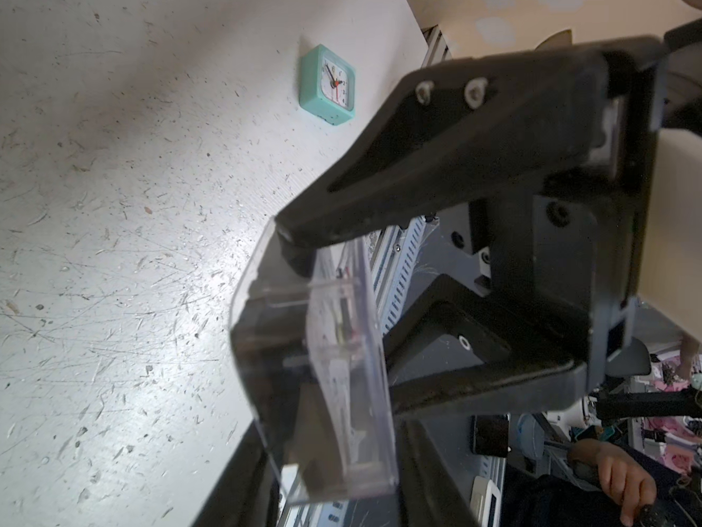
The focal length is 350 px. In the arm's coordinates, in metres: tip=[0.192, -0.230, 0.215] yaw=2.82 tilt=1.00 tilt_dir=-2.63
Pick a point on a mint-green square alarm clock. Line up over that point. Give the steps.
Mint-green square alarm clock: pixel (326, 73)
Going straight down, the gripper lands at: (116, 364)
Gap right in the image: about 0.161 m
Gap up in the image: about 0.264 m
Image right, in the arm's axes = (cos(yaw), sin(yaw)) = (cos(2.82), sin(2.82)) = (-0.949, 0.316)
Image up, in the arm's axes = (-sin(yaw), cos(yaw)) = (-0.316, -0.949)
Move = gap right * image right + gap up * image up = 0.161 * (-0.949, 0.316) + 0.264 * (-0.316, -0.949) = (-0.236, -0.200) m
New position = tip + move = (0.192, -0.230) + (-0.236, -0.200) = (-0.044, -0.430) m
Distance to move = sqrt((-0.236)^2 + (-0.200)^2) = 0.309 m
Lined up already (within 0.02 m)? 0.309 >= 0.02, so no
